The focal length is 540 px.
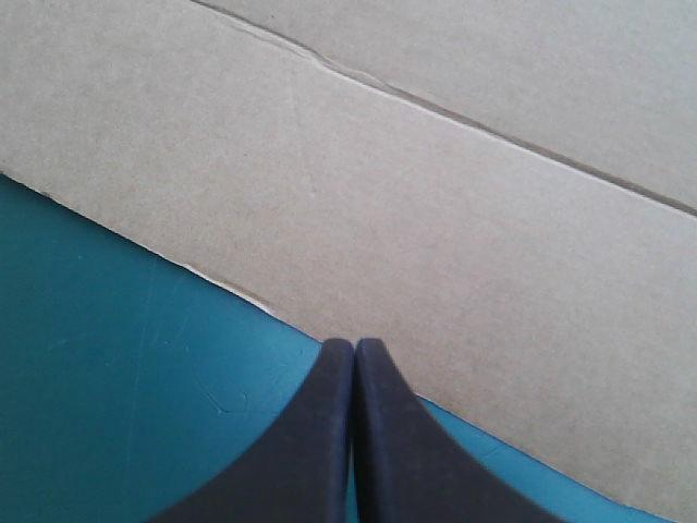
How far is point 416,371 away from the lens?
0.667ft

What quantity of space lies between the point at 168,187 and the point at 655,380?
0.668 ft

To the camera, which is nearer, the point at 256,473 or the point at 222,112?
the point at 256,473

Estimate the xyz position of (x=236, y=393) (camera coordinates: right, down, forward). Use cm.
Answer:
(-4.2, 6.0, 20.7)

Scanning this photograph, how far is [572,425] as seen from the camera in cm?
19.4

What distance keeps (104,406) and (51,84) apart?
5.72 inches

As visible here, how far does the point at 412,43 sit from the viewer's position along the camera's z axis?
9.42 inches

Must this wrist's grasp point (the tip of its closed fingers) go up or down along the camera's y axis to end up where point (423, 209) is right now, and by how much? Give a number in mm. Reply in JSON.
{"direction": "up", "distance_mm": 43}

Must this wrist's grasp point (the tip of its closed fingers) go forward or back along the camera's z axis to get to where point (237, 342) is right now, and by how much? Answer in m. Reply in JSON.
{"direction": "forward", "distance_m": 0.089}

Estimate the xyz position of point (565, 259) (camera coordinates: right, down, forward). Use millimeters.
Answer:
(85, 9, 210)

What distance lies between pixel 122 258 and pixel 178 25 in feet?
0.36

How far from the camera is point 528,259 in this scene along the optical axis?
8.30 inches

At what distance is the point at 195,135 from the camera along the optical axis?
0.23 m

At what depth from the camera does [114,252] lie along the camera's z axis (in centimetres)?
22.5

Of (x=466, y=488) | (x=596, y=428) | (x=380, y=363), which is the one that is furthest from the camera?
(x=596, y=428)

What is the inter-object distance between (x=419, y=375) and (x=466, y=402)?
1.9 centimetres

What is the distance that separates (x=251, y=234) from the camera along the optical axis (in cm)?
22.2

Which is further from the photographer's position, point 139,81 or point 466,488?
point 139,81

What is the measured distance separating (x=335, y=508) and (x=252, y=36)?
0.23 meters

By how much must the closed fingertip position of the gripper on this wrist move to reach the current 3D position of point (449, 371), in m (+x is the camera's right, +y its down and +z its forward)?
(0.037, 0.018, 0.080)

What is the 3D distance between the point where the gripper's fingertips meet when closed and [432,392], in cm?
8.8

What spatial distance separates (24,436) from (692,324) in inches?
10.03

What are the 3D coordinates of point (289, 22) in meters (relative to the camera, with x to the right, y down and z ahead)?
(-0.027, -0.097, 0.246)

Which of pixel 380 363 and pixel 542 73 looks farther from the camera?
pixel 542 73

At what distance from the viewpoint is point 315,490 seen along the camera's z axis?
0.07 m

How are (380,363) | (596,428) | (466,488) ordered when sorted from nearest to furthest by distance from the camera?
(466,488) → (380,363) → (596,428)

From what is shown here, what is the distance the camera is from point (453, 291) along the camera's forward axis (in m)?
0.21
